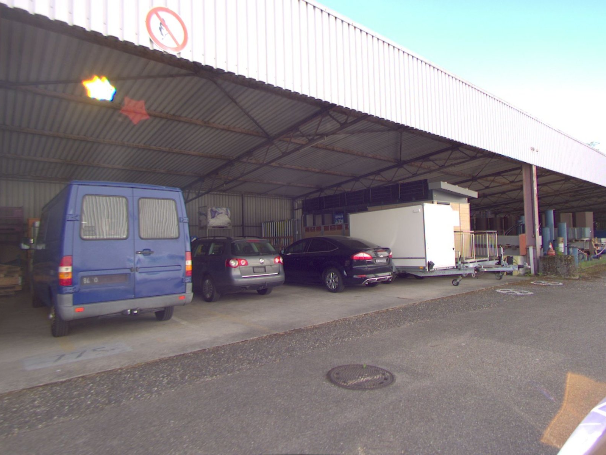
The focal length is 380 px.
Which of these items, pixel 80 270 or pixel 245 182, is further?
pixel 245 182

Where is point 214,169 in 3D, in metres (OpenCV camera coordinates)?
(-3.91, -2.45, 16.57)

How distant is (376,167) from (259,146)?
7605 millimetres

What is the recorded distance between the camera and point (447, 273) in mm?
10890

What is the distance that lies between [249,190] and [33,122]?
1228 centimetres

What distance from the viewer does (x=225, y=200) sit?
70.5ft

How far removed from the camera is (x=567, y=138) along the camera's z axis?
624 inches

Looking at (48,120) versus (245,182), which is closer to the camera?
(48,120)

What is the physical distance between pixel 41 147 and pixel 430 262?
13061 mm

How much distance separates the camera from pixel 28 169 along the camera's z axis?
1483cm

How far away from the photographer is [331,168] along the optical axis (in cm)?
1881

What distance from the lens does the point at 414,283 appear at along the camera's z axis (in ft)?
37.3

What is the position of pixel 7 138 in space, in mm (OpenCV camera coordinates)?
(-9191, -2668, 11644)

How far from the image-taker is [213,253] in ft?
29.6

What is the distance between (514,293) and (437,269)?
2.18 m

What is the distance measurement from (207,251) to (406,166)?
532 inches

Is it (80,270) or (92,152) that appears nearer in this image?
(80,270)

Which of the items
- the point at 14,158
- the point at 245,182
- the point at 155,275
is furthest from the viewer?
the point at 245,182

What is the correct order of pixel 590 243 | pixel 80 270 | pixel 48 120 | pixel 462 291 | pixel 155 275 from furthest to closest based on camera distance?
1. pixel 590 243
2. pixel 48 120
3. pixel 462 291
4. pixel 155 275
5. pixel 80 270

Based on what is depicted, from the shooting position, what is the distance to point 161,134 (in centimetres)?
1251

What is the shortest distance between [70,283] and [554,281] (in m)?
12.5

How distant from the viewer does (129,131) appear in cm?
1198

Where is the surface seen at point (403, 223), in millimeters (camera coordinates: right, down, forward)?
(3086, -120, 11516)
